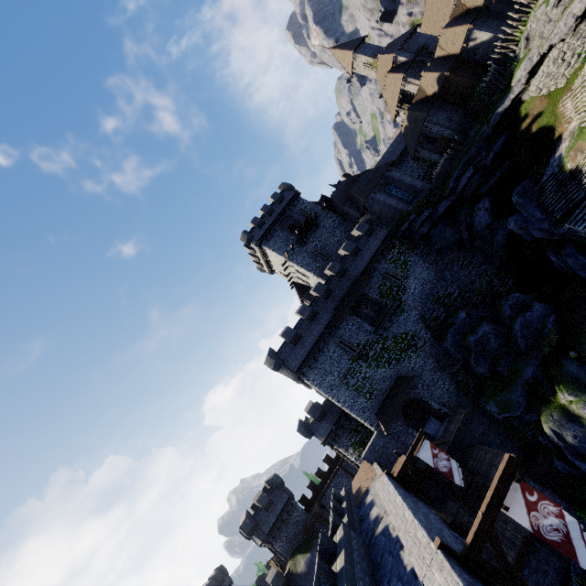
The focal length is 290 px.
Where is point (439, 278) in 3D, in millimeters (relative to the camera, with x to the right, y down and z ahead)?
(15779, -1533, 31656)

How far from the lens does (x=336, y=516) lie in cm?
1914

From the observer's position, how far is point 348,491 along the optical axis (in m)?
26.2

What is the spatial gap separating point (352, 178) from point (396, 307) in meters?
21.5

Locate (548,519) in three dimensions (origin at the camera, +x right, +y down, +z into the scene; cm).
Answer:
(747, 663, 858)

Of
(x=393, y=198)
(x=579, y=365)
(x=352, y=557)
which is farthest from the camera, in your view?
(x=393, y=198)

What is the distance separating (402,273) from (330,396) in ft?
50.6

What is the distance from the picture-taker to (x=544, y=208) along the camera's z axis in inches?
951

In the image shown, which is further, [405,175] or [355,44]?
[355,44]

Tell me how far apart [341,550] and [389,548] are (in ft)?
7.50

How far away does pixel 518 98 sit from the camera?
87.5 ft

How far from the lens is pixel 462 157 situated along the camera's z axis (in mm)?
31203

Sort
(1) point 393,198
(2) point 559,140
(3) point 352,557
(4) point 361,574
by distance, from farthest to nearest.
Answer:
(1) point 393,198 → (2) point 559,140 → (3) point 352,557 → (4) point 361,574

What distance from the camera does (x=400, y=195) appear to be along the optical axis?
36.2m

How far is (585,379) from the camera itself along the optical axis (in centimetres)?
1983

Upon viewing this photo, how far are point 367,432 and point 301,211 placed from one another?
30310 mm

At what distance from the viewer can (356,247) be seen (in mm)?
33344

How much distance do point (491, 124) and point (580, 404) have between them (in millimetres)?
25647

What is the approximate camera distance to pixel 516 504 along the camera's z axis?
8.79 meters

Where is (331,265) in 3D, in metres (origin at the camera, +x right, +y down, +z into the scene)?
(4.37, -3.14, 32.94)

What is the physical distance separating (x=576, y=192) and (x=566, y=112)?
25.4 ft

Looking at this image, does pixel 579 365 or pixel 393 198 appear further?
pixel 393 198
